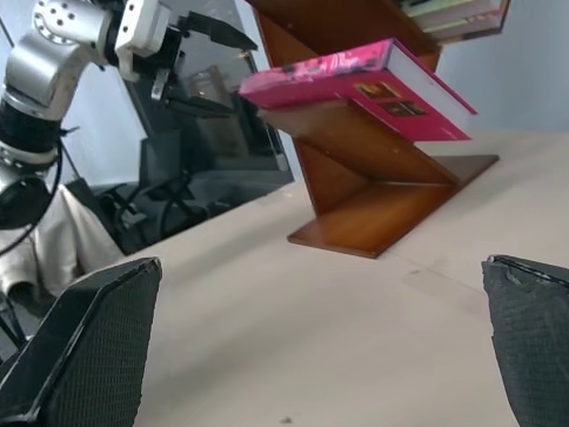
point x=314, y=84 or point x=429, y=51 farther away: Point x=429, y=51.
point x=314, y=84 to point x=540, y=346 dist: 17.9 inches.
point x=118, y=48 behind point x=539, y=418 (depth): 13.3 inches.
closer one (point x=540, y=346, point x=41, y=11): Point x=540, y=346.
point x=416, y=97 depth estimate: 17.7 inches.
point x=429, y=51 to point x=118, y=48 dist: 14.9 inches.
